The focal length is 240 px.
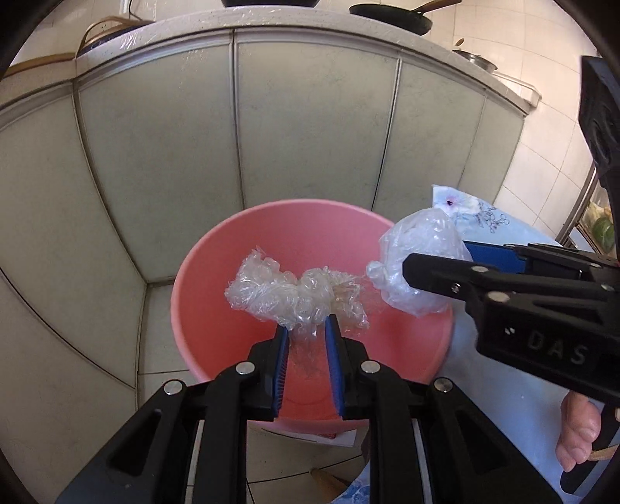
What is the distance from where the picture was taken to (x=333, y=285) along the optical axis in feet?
0.460

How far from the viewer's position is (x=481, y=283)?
0.245 ft

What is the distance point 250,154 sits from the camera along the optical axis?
51.5 cm

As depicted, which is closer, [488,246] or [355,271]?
[488,246]

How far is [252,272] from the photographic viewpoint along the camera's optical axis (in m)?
0.130

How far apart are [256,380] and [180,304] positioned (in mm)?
112

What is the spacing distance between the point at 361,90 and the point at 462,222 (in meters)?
0.420

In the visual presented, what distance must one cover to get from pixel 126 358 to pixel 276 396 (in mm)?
647

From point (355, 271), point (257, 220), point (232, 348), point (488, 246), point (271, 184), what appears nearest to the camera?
point (488, 246)

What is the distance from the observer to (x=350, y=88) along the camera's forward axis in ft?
1.475

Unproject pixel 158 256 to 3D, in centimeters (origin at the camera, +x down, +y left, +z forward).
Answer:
(-1.9, 45.8, 62.9)

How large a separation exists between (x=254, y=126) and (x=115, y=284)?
53.5 centimetres

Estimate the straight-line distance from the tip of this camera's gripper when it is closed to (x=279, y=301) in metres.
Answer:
0.022

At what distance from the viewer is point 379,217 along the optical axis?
0.243 m

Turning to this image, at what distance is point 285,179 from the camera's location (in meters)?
0.593

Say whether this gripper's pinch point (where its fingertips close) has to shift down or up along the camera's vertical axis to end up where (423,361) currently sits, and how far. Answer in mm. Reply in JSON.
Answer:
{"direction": "down", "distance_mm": 37}

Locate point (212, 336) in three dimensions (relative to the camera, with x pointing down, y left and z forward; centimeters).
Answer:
(6.2, 8.0, 18.3)

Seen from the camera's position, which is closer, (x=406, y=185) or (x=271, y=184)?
(x=271, y=184)

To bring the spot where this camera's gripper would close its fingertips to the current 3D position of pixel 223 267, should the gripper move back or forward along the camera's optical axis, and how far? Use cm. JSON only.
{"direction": "forward", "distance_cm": 9.7}

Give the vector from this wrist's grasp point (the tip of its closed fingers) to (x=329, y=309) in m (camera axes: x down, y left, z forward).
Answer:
(-0.009, -0.012, 0.001)

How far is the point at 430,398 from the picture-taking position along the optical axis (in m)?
0.061

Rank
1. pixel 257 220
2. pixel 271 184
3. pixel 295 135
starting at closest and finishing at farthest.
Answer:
pixel 257 220 → pixel 295 135 → pixel 271 184

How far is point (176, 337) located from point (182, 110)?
1.593 ft

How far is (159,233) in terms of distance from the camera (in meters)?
0.578

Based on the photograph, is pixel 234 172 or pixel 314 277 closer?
pixel 314 277

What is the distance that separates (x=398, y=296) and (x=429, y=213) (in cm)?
5.1

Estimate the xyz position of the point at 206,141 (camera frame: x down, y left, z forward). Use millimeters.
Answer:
(-275, 230, 454)
